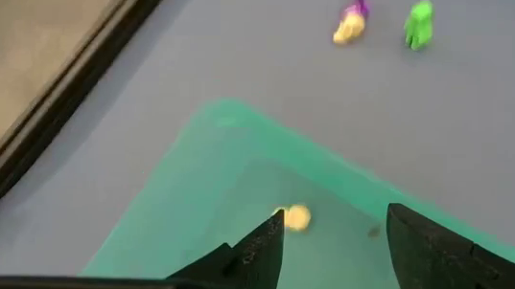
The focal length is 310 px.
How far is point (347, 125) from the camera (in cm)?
21.4
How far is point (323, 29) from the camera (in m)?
0.239
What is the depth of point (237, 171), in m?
0.218
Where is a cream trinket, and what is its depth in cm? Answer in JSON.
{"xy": [296, 217], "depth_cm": 19.4}
